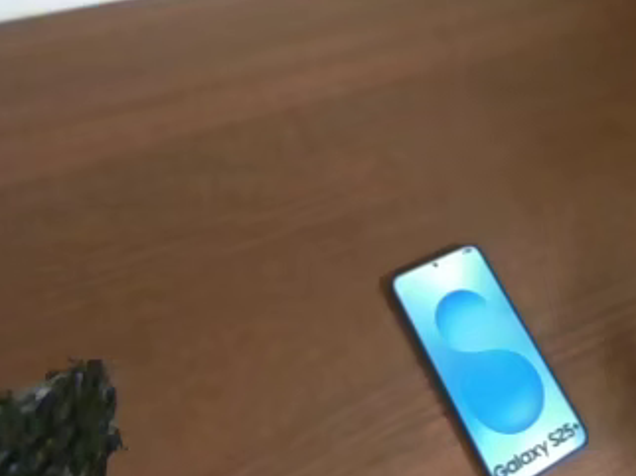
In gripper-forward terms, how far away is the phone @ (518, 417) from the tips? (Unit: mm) 240 millimeters.
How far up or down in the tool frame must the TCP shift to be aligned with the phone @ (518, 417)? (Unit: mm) 259 millimeters down.
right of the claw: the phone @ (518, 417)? Yes.
